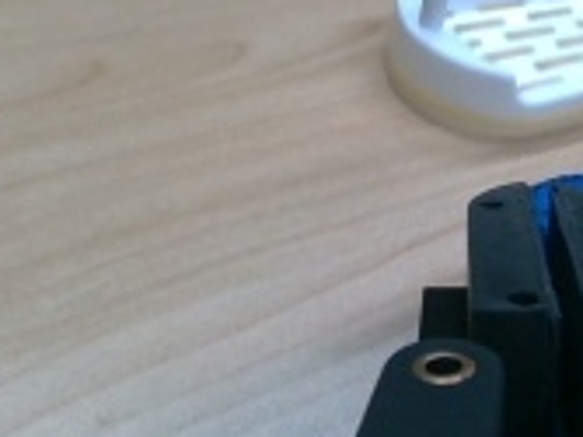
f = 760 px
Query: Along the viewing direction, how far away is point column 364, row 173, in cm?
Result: 21 cm or so.
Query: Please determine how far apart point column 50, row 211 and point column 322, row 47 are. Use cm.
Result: Best guess: 10 cm.
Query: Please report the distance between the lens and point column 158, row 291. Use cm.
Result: Somewhere near 18 cm.
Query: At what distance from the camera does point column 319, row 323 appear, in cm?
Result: Estimated at 18 cm.
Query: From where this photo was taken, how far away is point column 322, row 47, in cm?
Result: The depth is 25 cm.
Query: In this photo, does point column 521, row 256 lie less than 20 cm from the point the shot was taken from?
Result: yes
